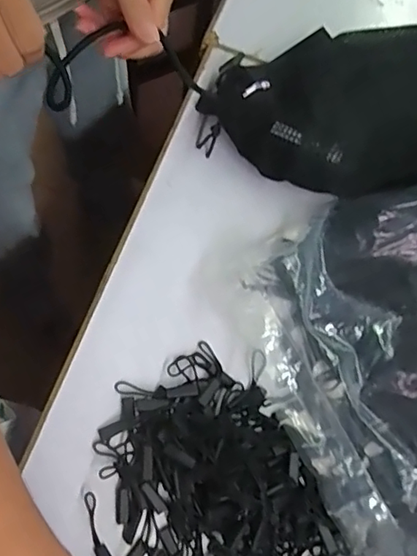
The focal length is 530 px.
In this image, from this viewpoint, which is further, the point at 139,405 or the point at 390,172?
the point at 390,172

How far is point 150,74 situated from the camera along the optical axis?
1.26 metres

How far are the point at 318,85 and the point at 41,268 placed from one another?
2.977 feet

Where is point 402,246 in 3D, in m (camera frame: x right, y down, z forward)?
(0.139, -0.023, 0.401)

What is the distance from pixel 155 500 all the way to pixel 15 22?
1.057 ft

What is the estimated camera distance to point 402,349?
0.38 metres

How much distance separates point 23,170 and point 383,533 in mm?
572

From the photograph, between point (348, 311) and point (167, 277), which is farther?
point (167, 277)

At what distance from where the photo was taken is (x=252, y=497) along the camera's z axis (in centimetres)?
36.4

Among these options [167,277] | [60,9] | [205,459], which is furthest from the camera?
[60,9]

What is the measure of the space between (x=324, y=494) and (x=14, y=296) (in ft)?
3.28

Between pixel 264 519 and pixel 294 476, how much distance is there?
0.04 m

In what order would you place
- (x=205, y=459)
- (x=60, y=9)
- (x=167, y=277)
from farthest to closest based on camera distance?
(x=60, y=9)
(x=167, y=277)
(x=205, y=459)

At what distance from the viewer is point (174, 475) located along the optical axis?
363 mm

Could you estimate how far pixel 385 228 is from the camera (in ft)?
1.37

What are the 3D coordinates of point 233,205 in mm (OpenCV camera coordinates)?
(20, -64, 472)

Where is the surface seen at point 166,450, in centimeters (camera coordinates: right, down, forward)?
(-3.1, 12.1, 36.6)

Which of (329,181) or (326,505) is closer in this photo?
(326,505)

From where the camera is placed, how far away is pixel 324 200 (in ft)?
1.52

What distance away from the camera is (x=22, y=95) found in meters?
0.57

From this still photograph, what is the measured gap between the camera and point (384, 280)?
0.40 meters

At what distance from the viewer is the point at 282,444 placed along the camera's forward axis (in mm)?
384

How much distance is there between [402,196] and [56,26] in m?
0.36
